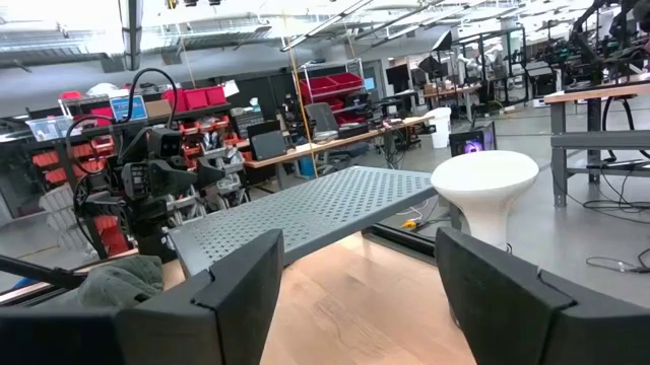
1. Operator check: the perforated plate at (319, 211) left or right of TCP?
left
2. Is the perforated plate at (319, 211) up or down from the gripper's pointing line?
down
